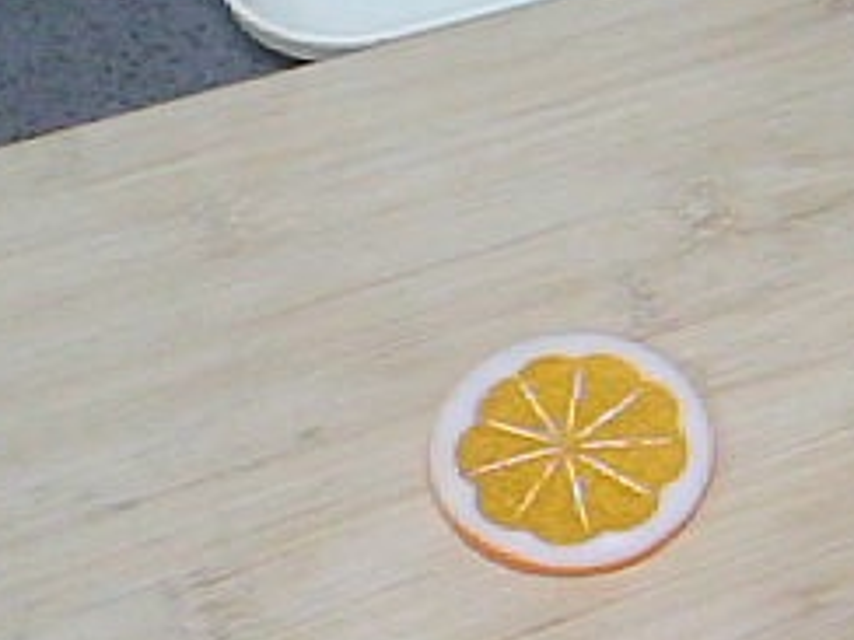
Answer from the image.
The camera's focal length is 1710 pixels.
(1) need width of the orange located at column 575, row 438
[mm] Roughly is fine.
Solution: 56mm
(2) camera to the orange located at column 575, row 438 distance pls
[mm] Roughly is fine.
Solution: 343mm
